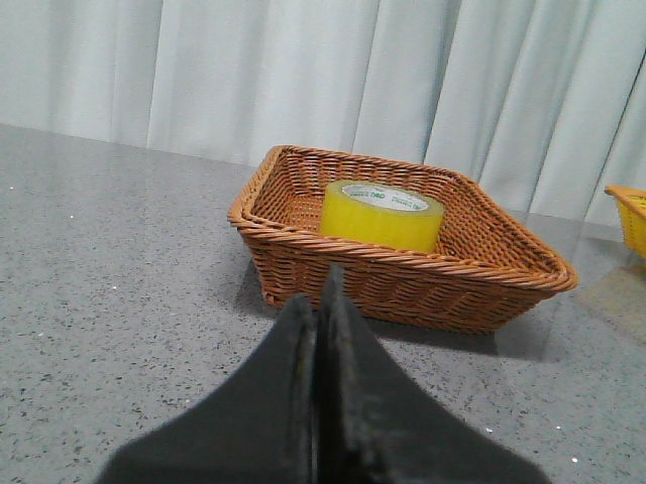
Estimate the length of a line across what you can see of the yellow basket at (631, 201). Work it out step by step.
Actual span ≈ 7.3 cm
Edges: (625, 188), (625, 244)
Apparent span = 244 - 188 = 56 px
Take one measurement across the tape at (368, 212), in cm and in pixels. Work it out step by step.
Actual span ≈ 10.5 cm
Edges: (323, 203), (439, 226)
Apparent span = sqrt((439 - 323)^2 + (226 - 203)^2) = 118 px
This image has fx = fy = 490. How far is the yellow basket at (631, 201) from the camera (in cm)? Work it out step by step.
Depth = focal length * actual span / apparent span = 490 * 7.3 / 56 = 63.9 cm
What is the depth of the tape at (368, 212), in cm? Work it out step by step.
Depth = focal length * actual span / apparent span = 490 * 10.5 / 118 = 43.6 cm
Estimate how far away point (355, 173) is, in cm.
62.4
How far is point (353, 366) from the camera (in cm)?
7.9
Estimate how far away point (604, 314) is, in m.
0.453
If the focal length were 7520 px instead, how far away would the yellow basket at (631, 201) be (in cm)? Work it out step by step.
Depth = focal length * actual span / apparent span = 7520 * 7.3 / 56 = 980.3 cm
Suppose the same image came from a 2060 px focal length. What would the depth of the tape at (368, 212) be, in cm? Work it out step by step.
Depth = focal length * actual span / apparent span = 2060 * 10.5 / 118 = 183.3 cm
